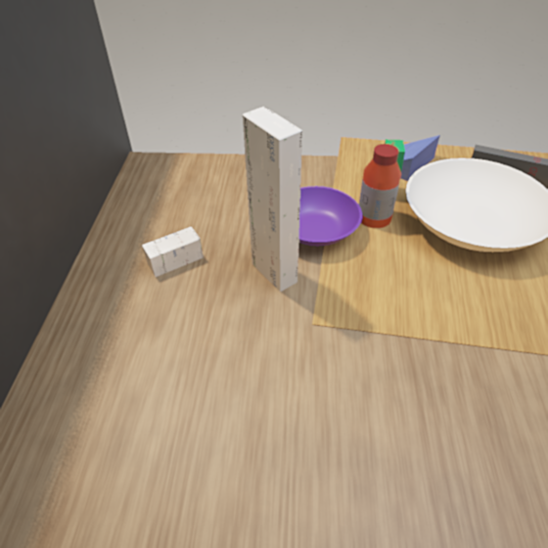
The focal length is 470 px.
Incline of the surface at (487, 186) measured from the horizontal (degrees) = 39
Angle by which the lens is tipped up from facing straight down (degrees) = 44
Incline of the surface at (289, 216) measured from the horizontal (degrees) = 90
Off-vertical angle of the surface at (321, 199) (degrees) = 39
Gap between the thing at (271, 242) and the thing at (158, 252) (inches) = 2.5
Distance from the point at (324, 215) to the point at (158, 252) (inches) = 9.2
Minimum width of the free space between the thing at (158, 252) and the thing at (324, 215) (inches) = 3.9
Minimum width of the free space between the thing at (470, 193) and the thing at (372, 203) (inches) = 0.5
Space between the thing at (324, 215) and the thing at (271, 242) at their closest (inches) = 0.9
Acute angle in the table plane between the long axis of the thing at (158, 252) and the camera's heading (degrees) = 59
